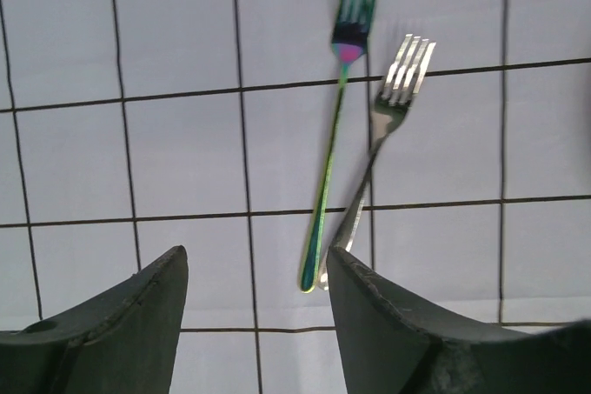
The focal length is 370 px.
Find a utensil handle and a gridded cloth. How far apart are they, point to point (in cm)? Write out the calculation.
Utensil handle: at (311, 256), depth ≈ 25.5 cm
Gridded cloth: at (135, 110), depth ≈ 25.6 cm
Offset in the image plane ≈ 15.7 cm
Depth offset = 25.6 - 25.5 = 0.1 cm
Straight-line distance = √(offset in the image plane² + depth offset²) = √(15.7² + 0.1²) = 15.7 cm
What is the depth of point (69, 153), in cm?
26.5
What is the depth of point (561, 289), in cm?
24.0
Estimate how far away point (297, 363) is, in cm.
26.6
